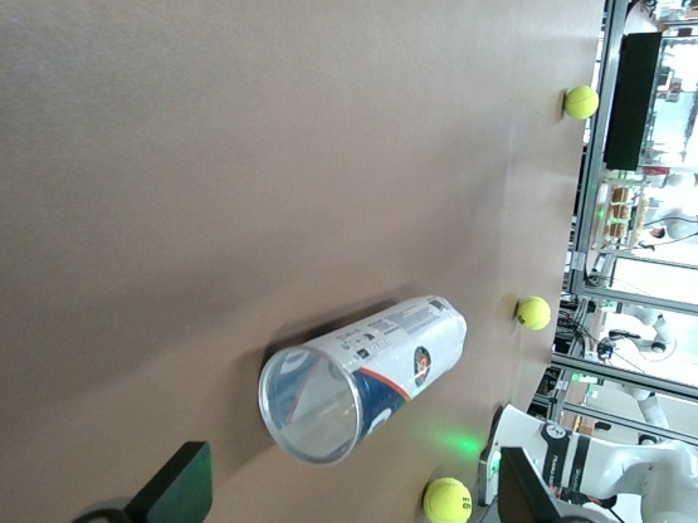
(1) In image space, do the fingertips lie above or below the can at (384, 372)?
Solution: below
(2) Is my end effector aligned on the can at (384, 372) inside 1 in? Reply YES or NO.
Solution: YES
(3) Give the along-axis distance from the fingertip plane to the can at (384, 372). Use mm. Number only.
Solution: 156
